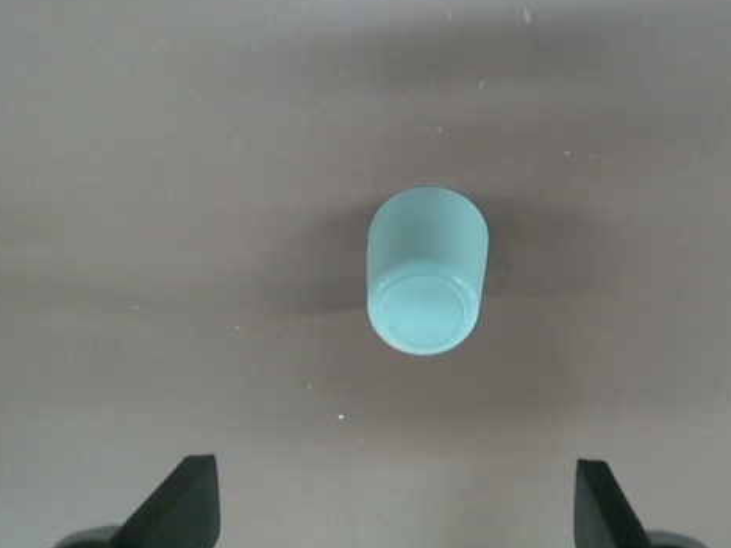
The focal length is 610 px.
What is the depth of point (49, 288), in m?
0.395
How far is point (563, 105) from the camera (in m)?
0.339
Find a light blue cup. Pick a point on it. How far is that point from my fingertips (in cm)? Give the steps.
Where the fingertips would meet: at (402, 473), depth ≈ 16.4 cm
Light blue cup: at (427, 250), depth ≈ 30.4 cm
Forward = object depth − fingertip depth = 30.4 − 16.4 = 14.0 cm
Right of the fingertips ≈ 0.3 cm
Down from the fingertips ≈ -6.1 cm
Distance = √(forward² + right² + down²) = √(14.0² + 0.3² + (-6.1)²) = 15.3 cm
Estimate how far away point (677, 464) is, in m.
0.462
